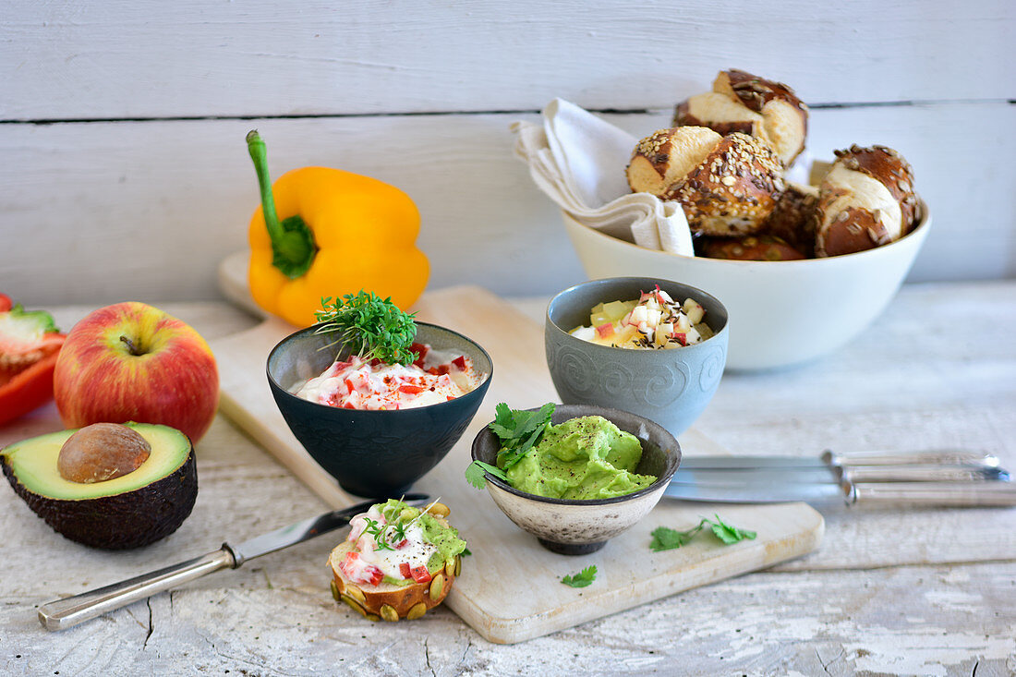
Question: From where this photo was taken, how far away is the red apple, in cm?
Answer: ~76.0 centimeters.

Question: What's the straight distance from the grey-blue bowl @ (373,434) over to the red apple @ (136,370), in cm?
Answer: ~14.3 centimeters.

Question: Work out which of the white linen napkin and the grey-blue bowl @ (373,434) is closer to the camera.
Answer: The grey-blue bowl.

Question: Who's closer to the camera, pixel (498,210) or the knife with silver blade @ (197,567)?
Answer: The knife with silver blade @ (197,567).

Question: Looking at this photo, what's the depth of pixel (807,296), in cm?
Answer: ~84.3 centimeters.

Question: So how far away from us is pixel (453,489) in this picture, in cm?
Answer: ~76.6 centimeters.

Question: Estimate how far from the lens pixel (893,501) is. Use cm.
Answer: ~76.4 centimeters.

